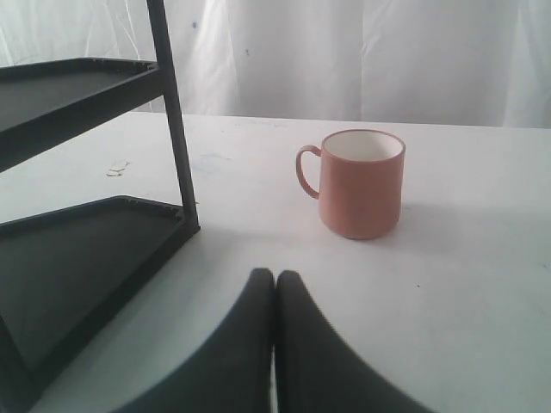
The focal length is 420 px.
(1) The mug seen at (362, 185) or pixel (232, 154): which one is nearer the camera?
Solution: the mug seen at (362, 185)
(2) Distance of pixel (467, 272) from the lens?
Solution: about 0.386 m
(3) Okay, pixel (158, 166) versus pixel (422, 339): which one's closer to the camera?
Solution: pixel (422, 339)
(4) At what distance from the camera does pixel (162, 83) appear?
Solution: about 0.365 m
(5) Estimate how far from the lens pixel (532, 80) is.
Solution: about 0.704 m
(6) Please tell me the depth of pixel (537, 349) as seen from the camera.
Solution: about 0.310 m
